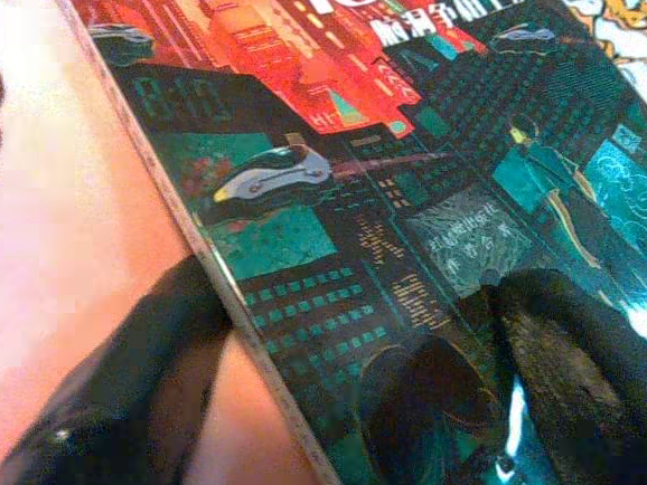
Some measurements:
distance from camera to the spot at (493, 434)? Tell me briefly. That's 3.4 in.
Need the farther of the spot at (580, 117) and the spot at (97, 276) from the camera. Tell me briefly. The farther one is the spot at (580, 117).
Say the depth of the spot at (405, 273). Tell me briefly. 3.7 in or so.
